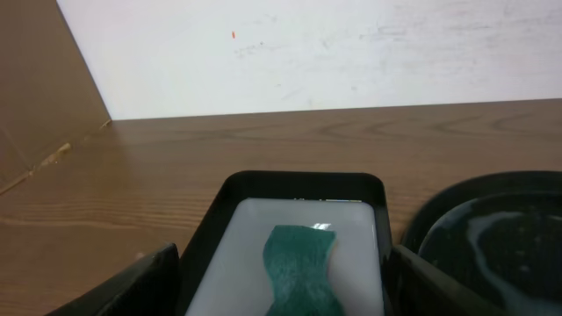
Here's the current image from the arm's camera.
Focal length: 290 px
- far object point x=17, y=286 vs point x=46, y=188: Point x=46, y=188
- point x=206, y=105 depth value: 62.4 cm
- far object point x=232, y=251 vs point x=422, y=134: Point x=422, y=134
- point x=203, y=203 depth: 38.5 cm
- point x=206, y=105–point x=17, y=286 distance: 42.6 cm
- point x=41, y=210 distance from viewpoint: 40.7 cm
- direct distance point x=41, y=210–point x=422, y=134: 59.9 cm
